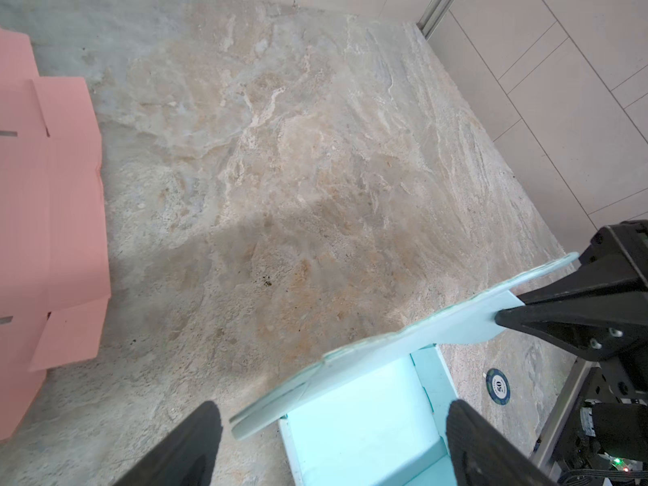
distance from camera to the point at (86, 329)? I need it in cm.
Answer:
18.8
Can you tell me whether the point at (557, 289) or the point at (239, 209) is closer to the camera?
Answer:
point at (557, 289)
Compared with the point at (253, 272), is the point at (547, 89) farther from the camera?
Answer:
yes
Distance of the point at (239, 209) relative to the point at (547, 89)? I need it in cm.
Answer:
66.2
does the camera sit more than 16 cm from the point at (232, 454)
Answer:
yes
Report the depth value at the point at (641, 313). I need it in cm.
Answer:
14.8
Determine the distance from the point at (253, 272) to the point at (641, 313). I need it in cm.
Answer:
28.1
